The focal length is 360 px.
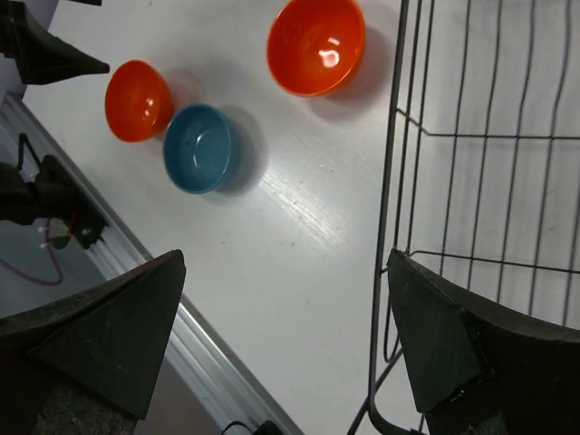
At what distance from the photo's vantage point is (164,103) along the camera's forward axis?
0.479m

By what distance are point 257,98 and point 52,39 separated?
0.224 metres

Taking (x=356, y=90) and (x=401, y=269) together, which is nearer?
(x=401, y=269)

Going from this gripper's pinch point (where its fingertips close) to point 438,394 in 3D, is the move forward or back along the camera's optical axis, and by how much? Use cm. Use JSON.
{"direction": "back", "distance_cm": 5.5}

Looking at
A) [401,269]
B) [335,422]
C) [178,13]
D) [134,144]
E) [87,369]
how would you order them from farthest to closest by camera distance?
[134,144]
[178,13]
[335,422]
[401,269]
[87,369]

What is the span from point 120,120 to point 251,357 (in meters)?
0.390

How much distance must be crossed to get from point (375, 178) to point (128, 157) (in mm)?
409

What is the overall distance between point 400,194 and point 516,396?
0.336m

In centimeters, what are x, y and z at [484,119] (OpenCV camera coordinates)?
(18.5, -9.5, 34.9)

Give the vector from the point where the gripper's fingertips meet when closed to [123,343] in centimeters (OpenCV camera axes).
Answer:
(-4.4, 1.8, -4.9)

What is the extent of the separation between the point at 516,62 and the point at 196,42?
1.339 ft

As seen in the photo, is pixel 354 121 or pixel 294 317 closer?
pixel 354 121

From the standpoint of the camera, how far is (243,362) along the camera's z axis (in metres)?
0.491

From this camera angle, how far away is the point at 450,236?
0.368m

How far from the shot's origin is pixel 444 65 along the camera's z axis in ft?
1.197

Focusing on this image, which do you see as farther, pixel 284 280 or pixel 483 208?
pixel 284 280

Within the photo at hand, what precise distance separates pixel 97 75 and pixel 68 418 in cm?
67.0

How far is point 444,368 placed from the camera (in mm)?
90

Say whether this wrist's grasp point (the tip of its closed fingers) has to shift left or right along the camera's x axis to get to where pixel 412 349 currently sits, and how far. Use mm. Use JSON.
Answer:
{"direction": "right", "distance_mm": 43}

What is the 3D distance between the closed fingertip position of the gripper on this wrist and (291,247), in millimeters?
303

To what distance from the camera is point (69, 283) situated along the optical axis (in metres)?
0.657

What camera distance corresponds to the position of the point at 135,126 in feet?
1.730

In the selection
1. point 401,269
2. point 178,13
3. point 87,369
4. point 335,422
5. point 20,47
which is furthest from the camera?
point 178,13

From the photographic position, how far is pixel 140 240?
57.3cm

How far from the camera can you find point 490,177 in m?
0.349

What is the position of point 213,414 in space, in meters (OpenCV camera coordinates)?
(-0.122, 0.290, 0.514)

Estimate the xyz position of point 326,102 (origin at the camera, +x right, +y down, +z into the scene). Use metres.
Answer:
(0.035, -0.134, 0.424)
